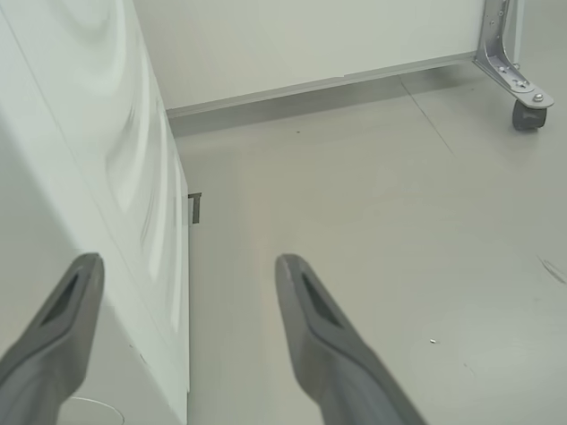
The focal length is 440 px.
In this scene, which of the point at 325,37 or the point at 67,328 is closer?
the point at 67,328

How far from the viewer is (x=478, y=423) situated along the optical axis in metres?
0.477

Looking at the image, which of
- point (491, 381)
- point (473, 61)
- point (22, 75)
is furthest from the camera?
point (473, 61)

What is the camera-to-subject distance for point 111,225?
0.326 metres

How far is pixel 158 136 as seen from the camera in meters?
0.619

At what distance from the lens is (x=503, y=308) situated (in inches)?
23.13

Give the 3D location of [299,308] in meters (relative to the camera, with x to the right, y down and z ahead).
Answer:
(0.003, 0.020, 0.095)

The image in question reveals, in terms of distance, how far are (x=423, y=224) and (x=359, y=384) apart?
0.657m

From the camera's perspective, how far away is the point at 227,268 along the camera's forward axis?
672 millimetres

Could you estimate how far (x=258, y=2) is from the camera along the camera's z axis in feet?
2.594

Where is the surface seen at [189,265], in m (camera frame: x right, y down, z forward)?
(-0.149, 0.080, 0.682)

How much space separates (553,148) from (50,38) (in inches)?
30.58

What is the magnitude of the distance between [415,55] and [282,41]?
246 mm

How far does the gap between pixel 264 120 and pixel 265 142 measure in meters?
0.090

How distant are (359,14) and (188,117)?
404mm

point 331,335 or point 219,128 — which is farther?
point 219,128

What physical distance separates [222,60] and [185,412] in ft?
2.061

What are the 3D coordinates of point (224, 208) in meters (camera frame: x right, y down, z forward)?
(-0.108, -0.012, 0.786)

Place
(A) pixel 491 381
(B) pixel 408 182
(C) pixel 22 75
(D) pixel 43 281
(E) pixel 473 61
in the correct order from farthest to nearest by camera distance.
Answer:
(E) pixel 473 61 → (B) pixel 408 182 → (A) pixel 491 381 → (D) pixel 43 281 → (C) pixel 22 75

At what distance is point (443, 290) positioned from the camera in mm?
613

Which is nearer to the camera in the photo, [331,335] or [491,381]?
[331,335]

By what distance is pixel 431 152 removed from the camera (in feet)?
2.748

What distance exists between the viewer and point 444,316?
22.93 inches
